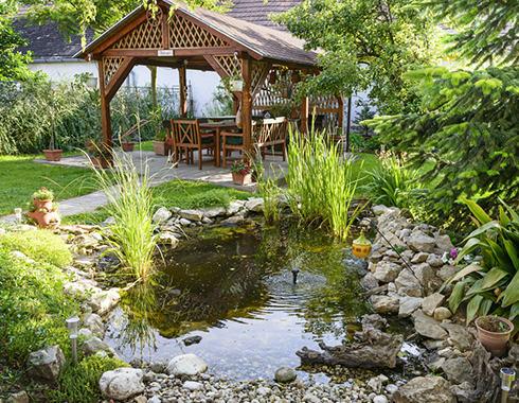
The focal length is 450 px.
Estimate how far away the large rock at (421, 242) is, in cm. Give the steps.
Edges: (408, 236), (433, 250)
Real size ≈ 27.3 cm
Size in the image = √((433 − 408)² + (250 − 236)²) = 29 px
Depth = focal length × real size / size in the image = 450 × 27.3 / 29 = 423.6 cm
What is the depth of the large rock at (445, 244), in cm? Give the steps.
Edges: (439, 235), (448, 251)
Real size ≈ 18.1 cm
Size in the image = √((448 − 439)² + (251 − 235)²) = 18 px
Depth = focal length × real size / size in the image = 450 × 18.1 / 18 = 452.5 cm
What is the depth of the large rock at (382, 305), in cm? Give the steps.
Edges: (370, 304), (399, 304)
Real size ≈ 24.9 cm
Size in the image = 399 − 370 = 29 px
Depth = focal length × real size / size in the image = 450 × 24.9 / 29 = 386.4 cm
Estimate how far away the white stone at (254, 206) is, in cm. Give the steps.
Edges: (244, 205), (263, 205)
Real size ≈ 29.3 cm
Size in the image = 263 − 244 = 19 px
Depth = focal length × real size / size in the image = 450 × 29.3 / 19 = 693.9 cm
